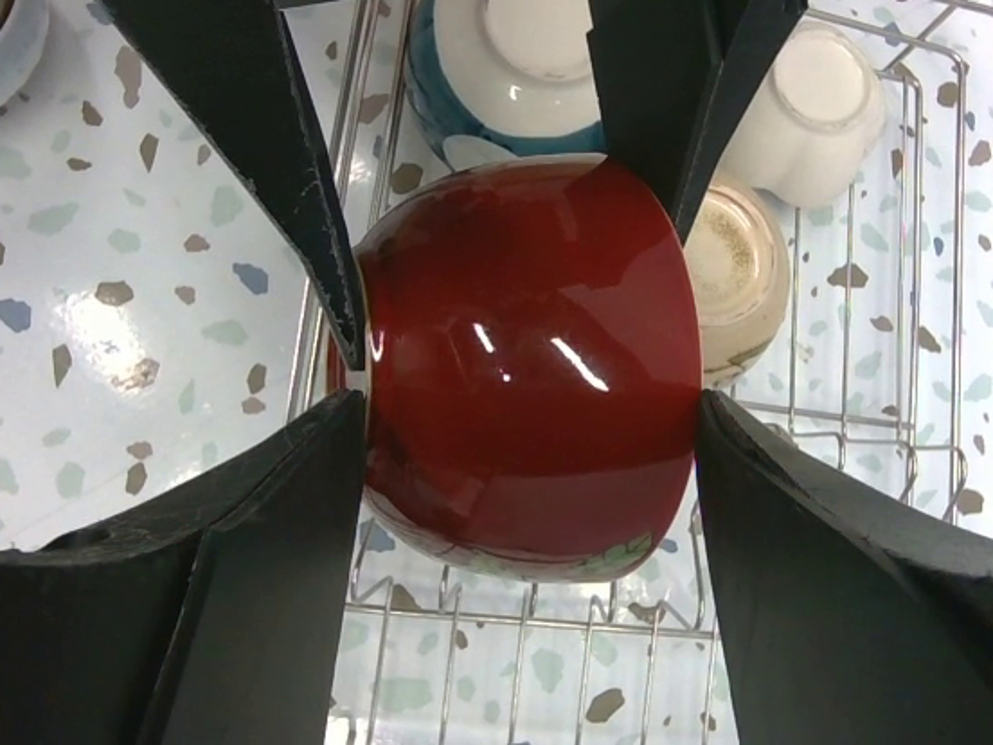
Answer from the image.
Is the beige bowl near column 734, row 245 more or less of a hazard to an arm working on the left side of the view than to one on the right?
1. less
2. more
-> 1
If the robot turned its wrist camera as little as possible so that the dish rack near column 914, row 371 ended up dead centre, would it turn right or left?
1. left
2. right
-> 2
